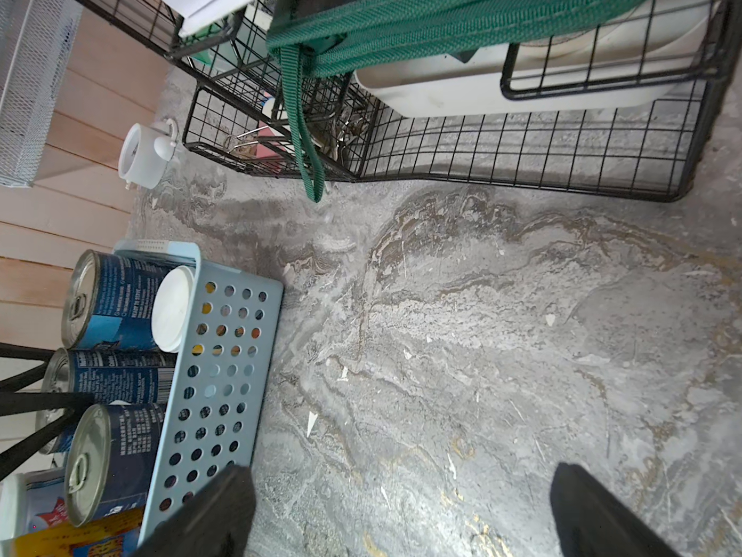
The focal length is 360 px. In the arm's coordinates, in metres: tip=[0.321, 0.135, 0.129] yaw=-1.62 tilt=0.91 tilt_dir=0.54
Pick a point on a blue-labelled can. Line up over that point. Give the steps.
Blue-labelled can: at (111, 458)
Going straight down, the gripper lands at: (538, 432)
Error right in the picture ≈ -0.256 m
Error up in the picture ≈ -0.025 m
Picture right, in the arm's axes = (cos(yaw), sin(yaw)) = (cos(-1.62), sin(-1.62)) = (-0.049, -0.999)
Picture up, in the arm's axes = (-sin(yaw), cos(yaw)) = (0.999, -0.049)
Move = error right · picture right + error up · picture up = -0.256 · (-0.049, -0.999) + (-0.025) · (0.999, -0.049) = (-0.012, 0.257) m
New position = tip + move = (0.321, 0.135) + (-0.012, 0.257) = (0.309, 0.392) m
Length of the move = √((-0.012)² + 0.257²) = 0.257 m
Lined up already (within 0.02 m)? 0.257 ≥ 0.02, so no
